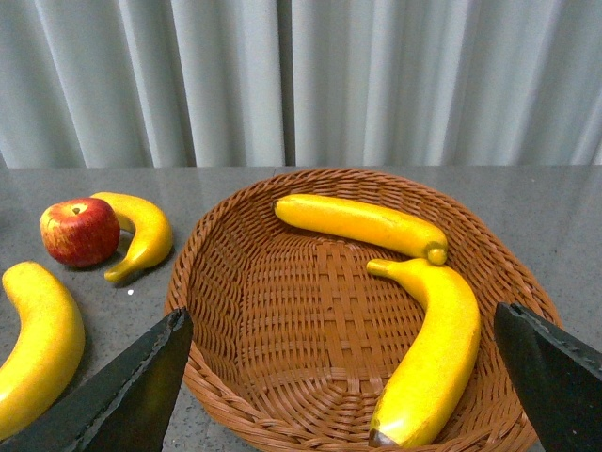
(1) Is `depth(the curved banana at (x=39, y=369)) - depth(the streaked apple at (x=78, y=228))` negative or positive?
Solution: negative
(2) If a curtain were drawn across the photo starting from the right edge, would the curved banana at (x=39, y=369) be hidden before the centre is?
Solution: no
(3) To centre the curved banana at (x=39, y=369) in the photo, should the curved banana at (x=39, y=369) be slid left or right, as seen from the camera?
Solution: right
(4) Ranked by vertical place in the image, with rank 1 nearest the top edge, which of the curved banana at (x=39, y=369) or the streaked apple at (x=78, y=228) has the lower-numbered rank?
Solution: the streaked apple
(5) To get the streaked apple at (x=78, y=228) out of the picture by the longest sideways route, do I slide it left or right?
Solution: right
